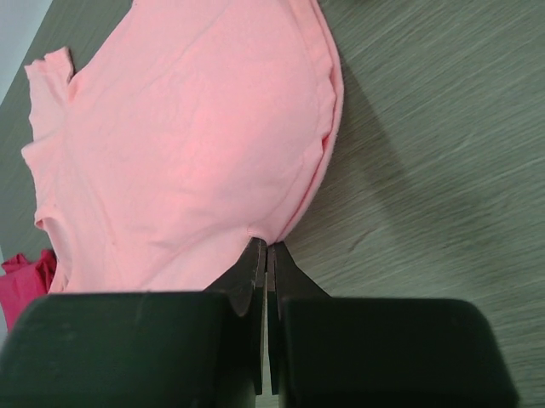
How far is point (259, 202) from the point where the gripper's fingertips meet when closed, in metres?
0.17

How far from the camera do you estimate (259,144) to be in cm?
31.8

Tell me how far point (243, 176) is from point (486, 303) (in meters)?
0.23

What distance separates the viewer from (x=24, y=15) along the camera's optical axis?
56.7cm

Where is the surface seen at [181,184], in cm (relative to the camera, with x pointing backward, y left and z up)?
(-38.5, 10.6, 2.3)

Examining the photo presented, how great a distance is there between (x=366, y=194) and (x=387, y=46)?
0.369ft

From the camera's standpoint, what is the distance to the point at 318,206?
290 mm

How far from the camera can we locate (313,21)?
0.914ft

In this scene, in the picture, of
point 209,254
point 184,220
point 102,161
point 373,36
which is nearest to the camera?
point 373,36

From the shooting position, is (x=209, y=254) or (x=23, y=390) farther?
(x=209, y=254)

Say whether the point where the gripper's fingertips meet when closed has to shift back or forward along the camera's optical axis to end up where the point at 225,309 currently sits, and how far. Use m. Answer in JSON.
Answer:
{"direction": "back", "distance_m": 0.108}

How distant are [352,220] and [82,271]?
47.0 centimetres

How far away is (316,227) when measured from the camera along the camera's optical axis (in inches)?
11.54

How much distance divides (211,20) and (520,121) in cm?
29.4

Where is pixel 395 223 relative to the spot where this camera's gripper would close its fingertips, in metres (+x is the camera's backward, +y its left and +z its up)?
(-0.105, -0.096, 0.002)

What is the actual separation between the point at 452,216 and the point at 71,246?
0.57 metres

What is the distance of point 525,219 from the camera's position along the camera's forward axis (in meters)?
0.21

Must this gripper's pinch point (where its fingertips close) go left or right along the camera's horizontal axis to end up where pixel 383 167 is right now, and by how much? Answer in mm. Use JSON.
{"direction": "right", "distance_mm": 87}

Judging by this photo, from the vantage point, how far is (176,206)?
0.39 m

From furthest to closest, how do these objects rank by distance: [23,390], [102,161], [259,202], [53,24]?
[53,24]
[102,161]
[259,202]
[23,390]

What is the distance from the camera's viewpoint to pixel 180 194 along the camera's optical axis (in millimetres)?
387

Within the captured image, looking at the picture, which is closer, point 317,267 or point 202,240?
point 317,267

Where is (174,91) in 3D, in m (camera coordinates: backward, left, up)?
(-0.383, 0.115, 0.130)

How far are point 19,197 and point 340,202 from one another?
694mm

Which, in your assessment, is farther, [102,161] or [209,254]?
[102,161]

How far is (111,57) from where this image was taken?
45.1cm

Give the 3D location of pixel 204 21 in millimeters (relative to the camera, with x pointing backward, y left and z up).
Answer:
(-350, 73, 193)
